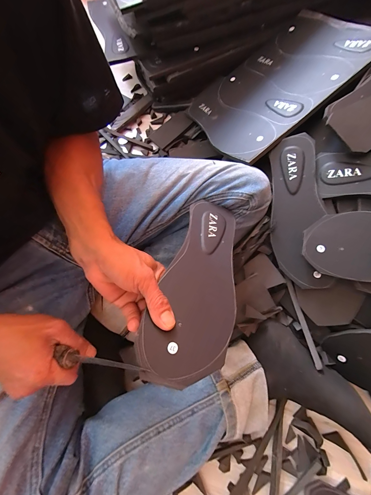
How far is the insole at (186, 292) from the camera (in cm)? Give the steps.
Endpoints: (221, 207), (171, 387)
Physical size ≈ 24.2 cm
Size in the image = √((221 - 171)² + (387 - 207)²) = 187 px
Focal length ≈ 230 px
Depth = focal length · physical size / size in the image = 230 · 24.2 / 187 = 29.8 cm
